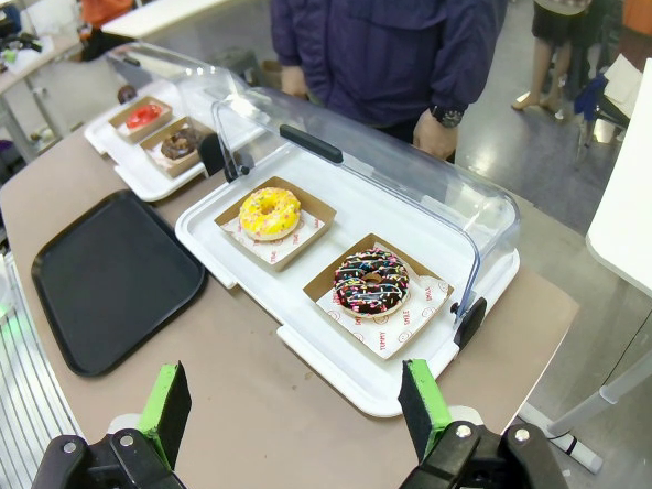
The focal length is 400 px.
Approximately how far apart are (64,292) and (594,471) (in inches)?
60.93

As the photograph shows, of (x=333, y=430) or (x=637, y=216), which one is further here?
(x=637, y=216)

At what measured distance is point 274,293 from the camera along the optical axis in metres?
0.53

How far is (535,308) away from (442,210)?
0.24m

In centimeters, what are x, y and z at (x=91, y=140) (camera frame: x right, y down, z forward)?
(-57.0, -25.5, 83.1)

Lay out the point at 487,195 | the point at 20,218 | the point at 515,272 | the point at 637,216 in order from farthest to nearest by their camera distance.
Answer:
the point at 20,218, the point at 637,216, the point at 515,272, the point at 487,195

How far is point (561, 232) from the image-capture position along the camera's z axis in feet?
5.33

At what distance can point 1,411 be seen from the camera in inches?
22.47

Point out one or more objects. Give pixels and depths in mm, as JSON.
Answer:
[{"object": "black tray", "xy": [111, 280], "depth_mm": 581}, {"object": "yellow-glazed sprinkled donut", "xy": [270, 214], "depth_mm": 582}]

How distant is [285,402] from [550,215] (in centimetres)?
173.7

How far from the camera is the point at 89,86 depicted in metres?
2.57

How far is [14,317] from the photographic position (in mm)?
687

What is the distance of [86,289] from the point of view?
0.57 meters

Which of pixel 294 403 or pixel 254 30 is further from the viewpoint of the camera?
pixel 254 30

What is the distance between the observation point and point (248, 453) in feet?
1.31

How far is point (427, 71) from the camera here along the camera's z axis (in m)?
0.68

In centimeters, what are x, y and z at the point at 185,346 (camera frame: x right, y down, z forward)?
(-18.6, 13.5, 49.5)

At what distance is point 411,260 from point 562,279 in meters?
1.32
